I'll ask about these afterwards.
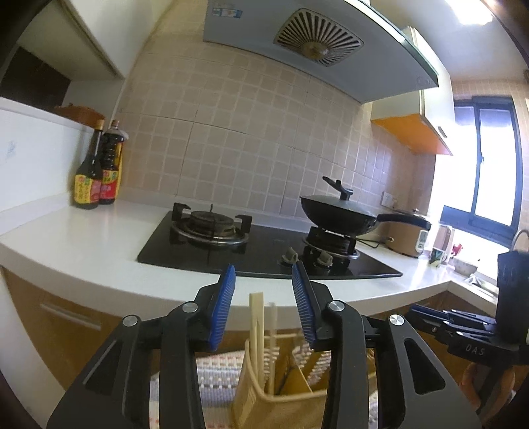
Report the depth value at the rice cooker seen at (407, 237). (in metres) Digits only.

0.908

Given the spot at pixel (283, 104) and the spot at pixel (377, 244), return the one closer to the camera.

spot at pixel (283, 104)

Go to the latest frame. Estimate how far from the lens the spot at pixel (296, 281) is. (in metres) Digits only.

0.106

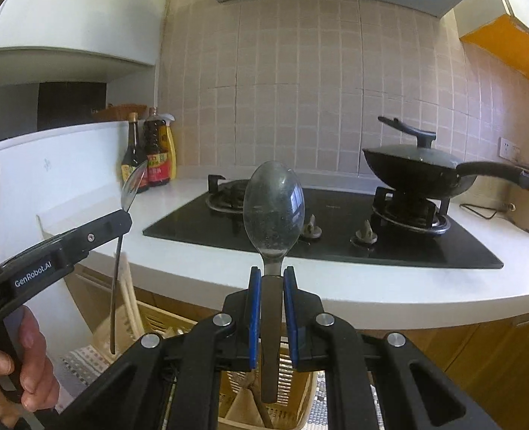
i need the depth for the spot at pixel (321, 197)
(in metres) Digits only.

0.635

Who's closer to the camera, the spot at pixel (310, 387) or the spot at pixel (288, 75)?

spot at pixel (310, 387)

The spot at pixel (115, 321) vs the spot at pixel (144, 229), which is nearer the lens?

spot at pixel (115, 321)

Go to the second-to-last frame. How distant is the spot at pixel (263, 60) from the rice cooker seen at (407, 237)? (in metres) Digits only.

1.159

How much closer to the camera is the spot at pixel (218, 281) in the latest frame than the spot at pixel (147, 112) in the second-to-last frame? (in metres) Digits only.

0.348

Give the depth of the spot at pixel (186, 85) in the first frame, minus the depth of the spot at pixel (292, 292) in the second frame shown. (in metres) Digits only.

0.563

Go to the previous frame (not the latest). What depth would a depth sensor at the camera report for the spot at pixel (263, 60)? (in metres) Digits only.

0.720

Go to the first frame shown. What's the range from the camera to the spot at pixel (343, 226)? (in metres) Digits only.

0.604

